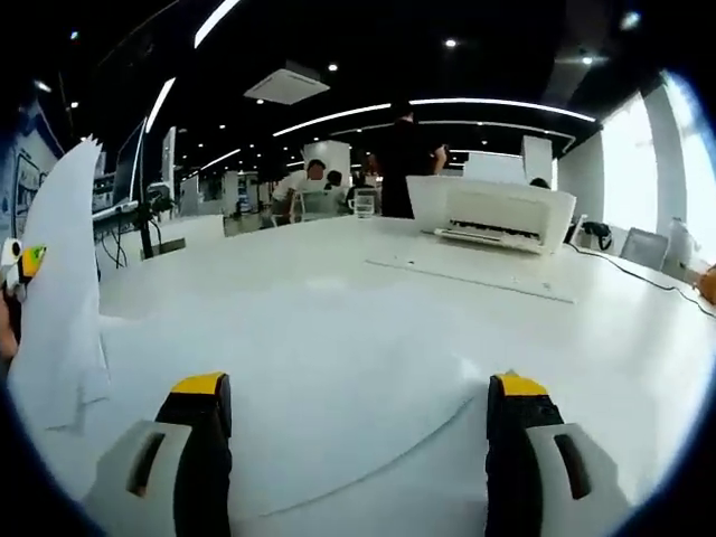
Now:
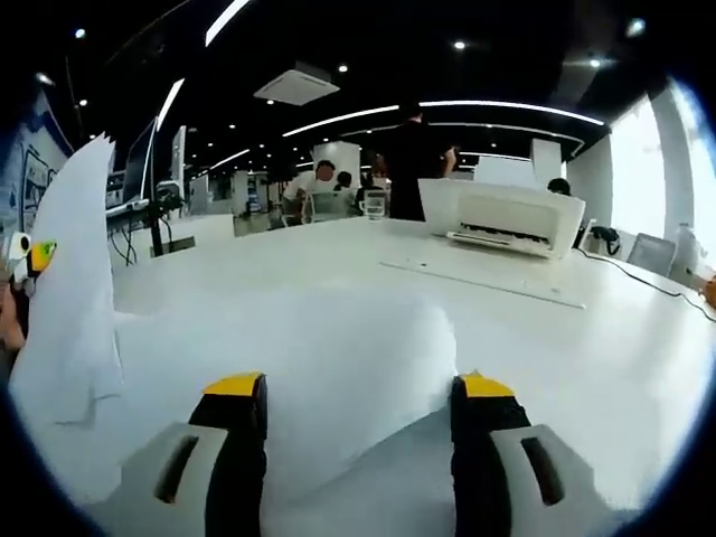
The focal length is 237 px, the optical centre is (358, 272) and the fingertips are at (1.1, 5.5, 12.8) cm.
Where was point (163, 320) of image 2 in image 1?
[151, 324]
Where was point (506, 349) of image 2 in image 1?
[495, 349]
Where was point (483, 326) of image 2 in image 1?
[472, 325]
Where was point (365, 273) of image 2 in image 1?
[353, 272]
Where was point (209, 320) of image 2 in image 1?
[194, 324]
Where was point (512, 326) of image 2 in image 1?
[502, 324]
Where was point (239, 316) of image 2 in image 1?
[224, 319]
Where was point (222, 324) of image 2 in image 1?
[206, 329]
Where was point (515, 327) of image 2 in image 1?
[505, 325]
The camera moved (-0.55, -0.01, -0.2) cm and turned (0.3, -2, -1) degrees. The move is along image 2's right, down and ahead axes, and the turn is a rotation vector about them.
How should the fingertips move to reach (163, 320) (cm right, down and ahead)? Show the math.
In image 1: (151, 324)
Lens distortion: too large to triangulate
Estimated depth ≈ 16.5 cm
Right of the camera ≈ -18.5 cm
Down from the camera ≈ 4.6 cm
From the fingertips = (right, down, depth) - fingertips = (-18.5, 4.6, 16.5) - (1.1, 5.5, 12.8) = (-19.6, -0.9, 3.7) cm
Between the fingers? no
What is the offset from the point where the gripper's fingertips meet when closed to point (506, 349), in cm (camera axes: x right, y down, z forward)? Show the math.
In image 1: (495, 349)
Lens distortion: too large to triangulate
Estimated depth ≈ 14.2 cm
Right of the camera ≈ 10.8 cm
Down from the camera ≈ 5.7 cm
From the fingertips = (right, down, depth) - fingertips = (10.8, 5.7, 14.2) - (1.1, 5.5, 12.8) = (9.7, 0.2, 1.4) cm
Between the fingers? no
